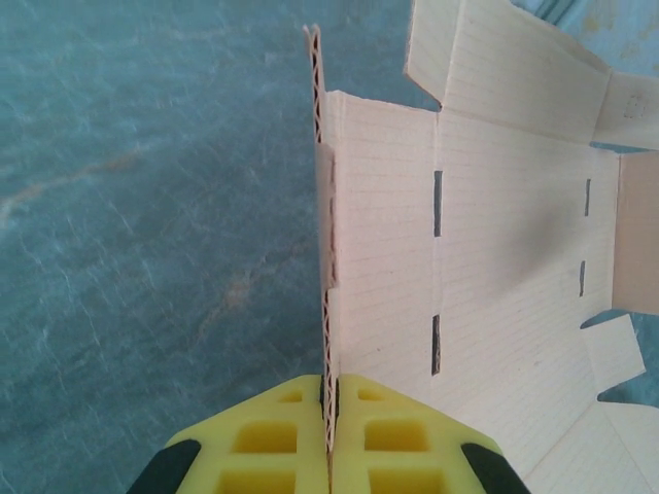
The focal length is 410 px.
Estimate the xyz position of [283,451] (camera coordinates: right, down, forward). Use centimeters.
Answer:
(-0.7, 3.6, 7.1)

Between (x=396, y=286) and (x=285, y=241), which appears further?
(x=285, y=241)

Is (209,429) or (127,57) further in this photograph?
(127,57)

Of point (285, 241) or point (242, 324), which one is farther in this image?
point (285, 241)

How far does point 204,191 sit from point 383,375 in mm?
157

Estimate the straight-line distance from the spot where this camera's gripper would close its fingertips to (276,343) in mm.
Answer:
104

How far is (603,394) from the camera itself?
24.0cm

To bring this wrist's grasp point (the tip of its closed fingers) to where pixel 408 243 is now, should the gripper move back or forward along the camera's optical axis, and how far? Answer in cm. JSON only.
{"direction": "forward", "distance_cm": 2.5}

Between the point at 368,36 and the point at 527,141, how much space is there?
11.13 inches

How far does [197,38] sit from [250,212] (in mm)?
165

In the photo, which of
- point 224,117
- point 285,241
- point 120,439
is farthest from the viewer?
point 224,117

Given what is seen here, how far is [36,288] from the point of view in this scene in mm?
173

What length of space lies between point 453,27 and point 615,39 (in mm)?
624

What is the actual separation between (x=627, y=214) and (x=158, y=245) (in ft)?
0.88

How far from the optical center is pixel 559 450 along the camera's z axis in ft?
0.63

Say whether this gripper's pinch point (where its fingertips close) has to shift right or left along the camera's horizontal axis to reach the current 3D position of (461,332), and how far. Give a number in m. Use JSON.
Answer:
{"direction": "right", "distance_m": 0.047}

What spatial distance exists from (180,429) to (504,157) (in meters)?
0.17

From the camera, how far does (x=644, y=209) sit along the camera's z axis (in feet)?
0.77

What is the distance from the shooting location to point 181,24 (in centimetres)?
30.8

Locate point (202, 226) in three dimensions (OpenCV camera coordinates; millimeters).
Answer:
(-65, -11, 216)

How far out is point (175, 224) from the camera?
21.2 cm

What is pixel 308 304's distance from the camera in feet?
0.69

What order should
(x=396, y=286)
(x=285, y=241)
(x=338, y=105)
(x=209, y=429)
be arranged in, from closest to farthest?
1. (x=209, y=429)
2. (x=338, y=105)
3. (x=396, y=286)
4. (x=285, y=241)

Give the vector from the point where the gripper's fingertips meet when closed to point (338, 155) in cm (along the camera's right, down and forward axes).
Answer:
(0.2, -5.6, 0.2)

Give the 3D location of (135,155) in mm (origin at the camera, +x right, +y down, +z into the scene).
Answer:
(-107, -52, 227)

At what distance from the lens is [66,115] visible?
0.23 meters

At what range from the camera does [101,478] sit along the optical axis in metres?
0.15
